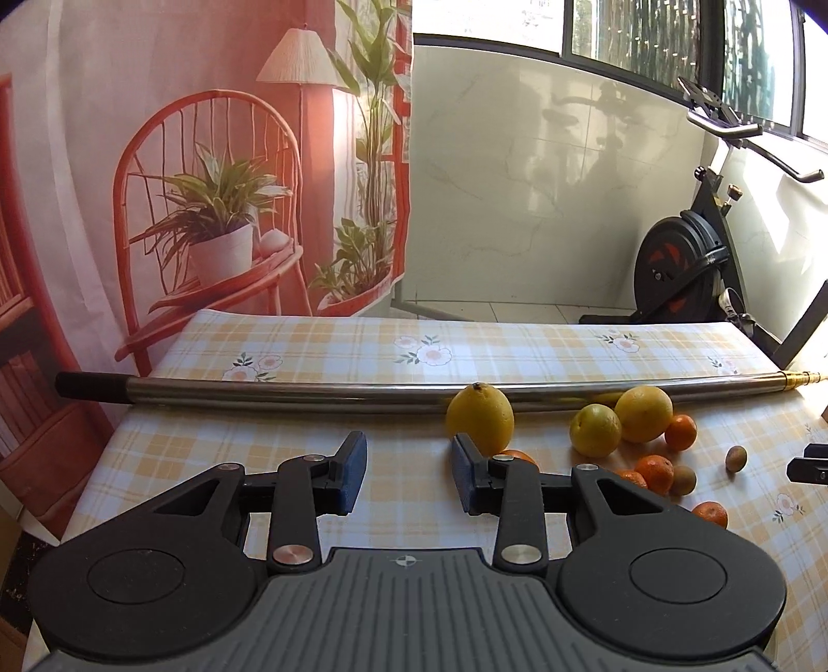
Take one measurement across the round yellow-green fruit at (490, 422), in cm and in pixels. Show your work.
True span ≈ 5.3 cm
Opposite edges: (452, 400), (511, 434)
Apparent span = √((511 - 452)² + (434 - 400)²) = 68 px
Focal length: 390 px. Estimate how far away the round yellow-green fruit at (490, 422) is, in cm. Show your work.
Depth = focal length · true span / apparent span = 390 · 5.3 / 68 = 30.4 cm
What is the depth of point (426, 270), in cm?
141.1
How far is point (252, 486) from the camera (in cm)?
9.0
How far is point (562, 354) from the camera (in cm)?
43.6
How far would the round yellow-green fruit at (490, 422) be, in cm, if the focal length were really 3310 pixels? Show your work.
Depth = focal length · true span / apparent span = 3310 · 5.3 / 68 = 258.0 cm
